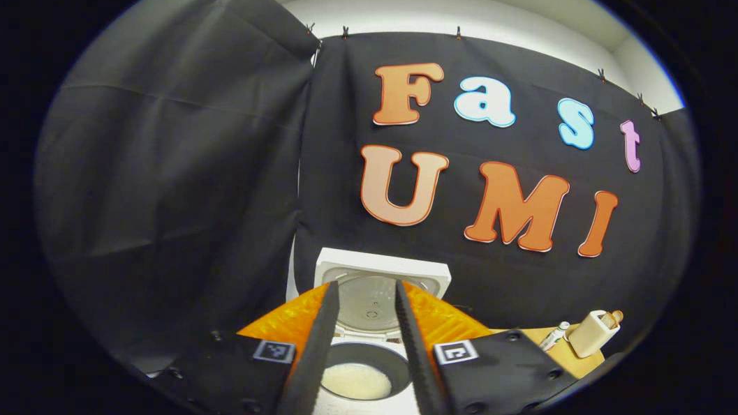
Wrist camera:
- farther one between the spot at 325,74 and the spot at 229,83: The spot at 325,74.
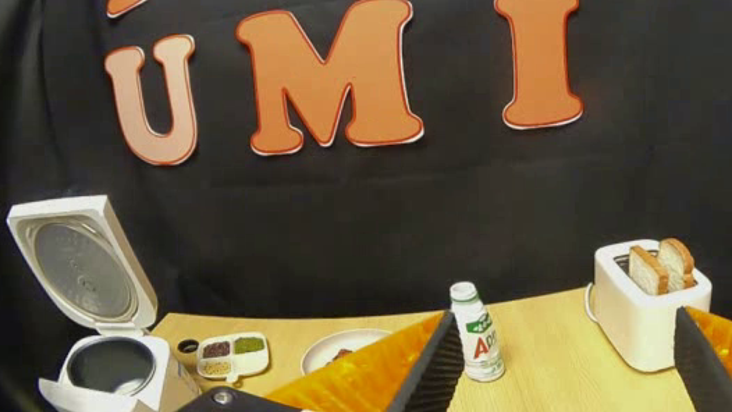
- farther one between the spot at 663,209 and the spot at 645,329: The spot at 663,209.
